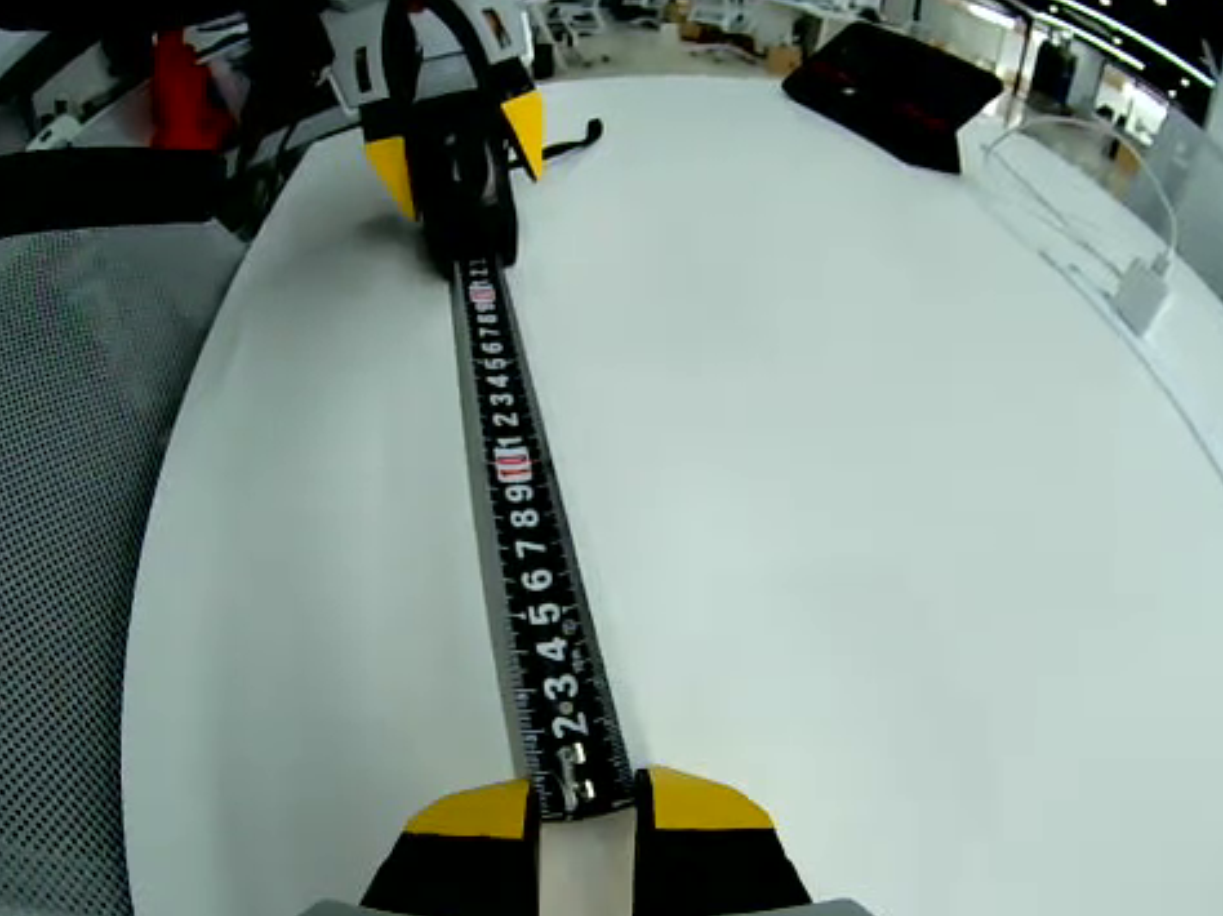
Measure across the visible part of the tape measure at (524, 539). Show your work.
True size ~ 2.6 cm
Edges: (482, 551), (567, 529)
Apparent size = sqrt((567 - 482)**2 + (551 - 529)**2) = 88 px
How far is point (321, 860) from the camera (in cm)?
11.4
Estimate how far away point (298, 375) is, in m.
0.220
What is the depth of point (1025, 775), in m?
0.108
